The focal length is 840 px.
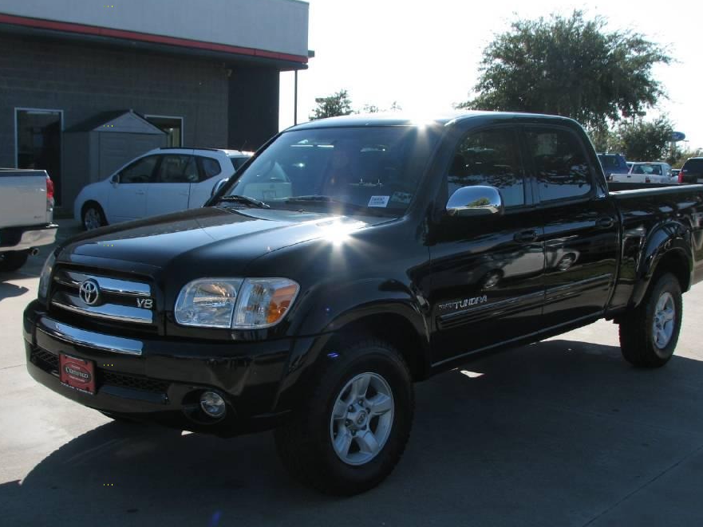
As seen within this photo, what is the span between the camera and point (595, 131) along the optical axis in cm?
2808

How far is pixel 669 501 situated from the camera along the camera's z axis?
416cm

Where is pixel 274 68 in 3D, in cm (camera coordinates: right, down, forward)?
(-205, -515, 2221)

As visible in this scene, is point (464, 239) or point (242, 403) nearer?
point (242, 403)

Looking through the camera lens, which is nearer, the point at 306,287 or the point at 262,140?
the point at 306,287

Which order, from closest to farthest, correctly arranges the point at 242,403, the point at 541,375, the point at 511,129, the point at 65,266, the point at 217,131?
the point at 242,403 → the point at 65,266 → the point at 511,129 → the point at 541,375 → the point at 217,131

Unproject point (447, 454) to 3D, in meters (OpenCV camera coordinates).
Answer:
(0.55, 1.09, 4.76)

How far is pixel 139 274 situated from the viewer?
3894 mm

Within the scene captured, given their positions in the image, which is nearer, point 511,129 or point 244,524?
point 244,524

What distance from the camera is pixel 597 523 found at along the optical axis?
3.89 m

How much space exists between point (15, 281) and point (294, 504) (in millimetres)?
7106

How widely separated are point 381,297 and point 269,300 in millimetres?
622

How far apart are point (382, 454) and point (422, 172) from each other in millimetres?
1553

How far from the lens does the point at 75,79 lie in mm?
18597

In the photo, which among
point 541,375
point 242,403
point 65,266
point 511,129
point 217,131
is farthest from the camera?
point 217,131

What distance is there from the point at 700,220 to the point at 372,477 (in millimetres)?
4354

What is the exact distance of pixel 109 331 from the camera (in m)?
3.97

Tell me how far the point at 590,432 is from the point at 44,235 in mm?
7139

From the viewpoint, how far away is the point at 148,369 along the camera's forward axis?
3.74 meters

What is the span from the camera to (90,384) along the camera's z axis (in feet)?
12.9

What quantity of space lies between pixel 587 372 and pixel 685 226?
146cm

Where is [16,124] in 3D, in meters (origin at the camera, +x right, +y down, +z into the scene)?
(-7.09, -2.94, 17.74)

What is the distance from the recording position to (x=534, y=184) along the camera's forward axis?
212 inches
